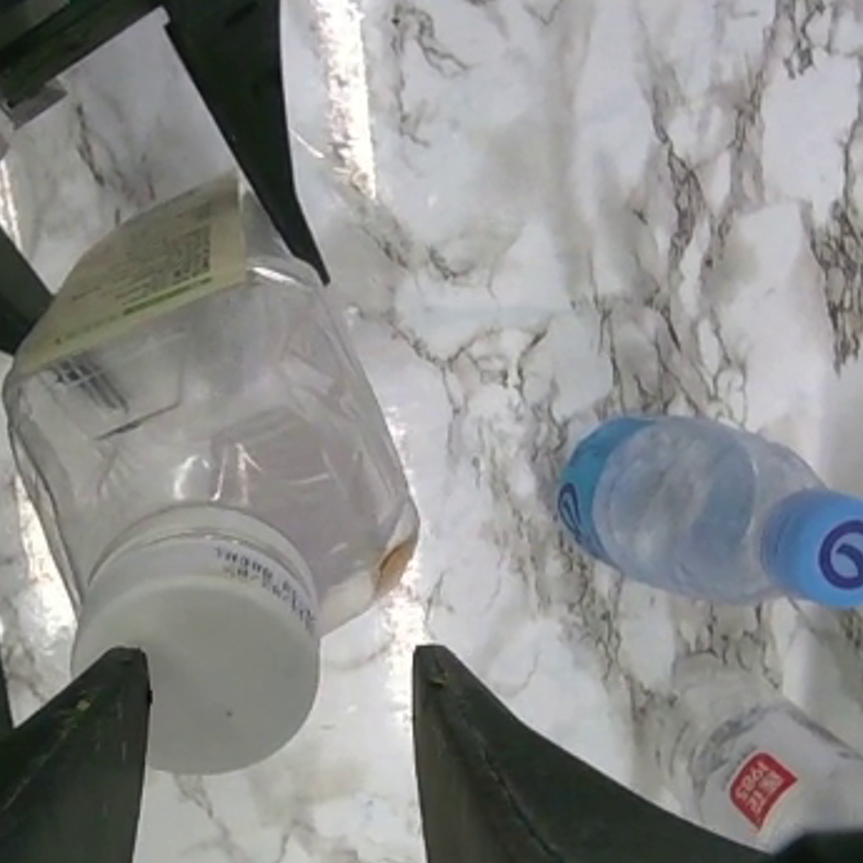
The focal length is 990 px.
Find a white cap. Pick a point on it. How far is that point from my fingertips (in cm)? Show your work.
Where the fingertips would meet: at (279, 665), depth ~ 14.9 cm
White cap: at (221, 611), depth ~ 15.0 cm
Ahead = object depth - fingertip depth = 15.0 - 14.9 = 0.1 cm
Right of the fingertips ~ -0.9 cm
Down from the fingertips ~ -0.8 cm
Straight-line distance = sqrt(ahead**2 + right**2 + down**2) = sqrt(0.1**2 + (-0.9)**2 + (-0.8)**2) = 1.2 cm
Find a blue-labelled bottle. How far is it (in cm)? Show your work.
Position in the image: (699, 506)
Opposite edges: (703, 599), (757, 435)
Size in the image = sqrt((757 - 703)**2 + (599 - 435)**2) = 173 px
True size ~ 5.6 cm
Depth = focal length * true size / size in the image = 990 * 5.6 / 173 = 32.0 cm
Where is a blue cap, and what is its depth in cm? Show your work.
Position in the image: (831, 544)
Opposite edges: (815, 602), (845, 496)
Size in the image = sqrt((845 - 815)**2 + (602 - 496)**2) = 110 px
True size ~ 3.0 cm
Depth = focal length * true size / size in the image = 990 * 3.0 / 110 = 27.0 cm
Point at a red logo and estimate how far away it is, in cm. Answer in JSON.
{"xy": [766, 779], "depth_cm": 36.7}
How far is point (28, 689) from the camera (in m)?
0.435
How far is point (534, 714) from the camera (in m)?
0.458
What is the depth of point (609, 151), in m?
0.394
